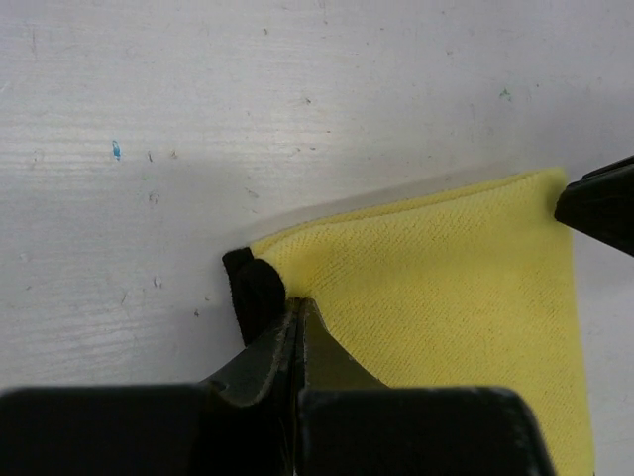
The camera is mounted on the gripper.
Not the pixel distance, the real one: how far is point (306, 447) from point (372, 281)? Straight line: 12.4 centimeters.
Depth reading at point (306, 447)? About 3.0 centimeters from the camera.
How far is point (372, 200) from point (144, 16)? It's about 10.3 centimeters.
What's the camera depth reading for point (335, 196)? I'd say 15.3 centimeters.
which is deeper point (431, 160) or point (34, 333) Point (431, 160) sits farther back.
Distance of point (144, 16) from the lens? 12.6 centimeters or so.
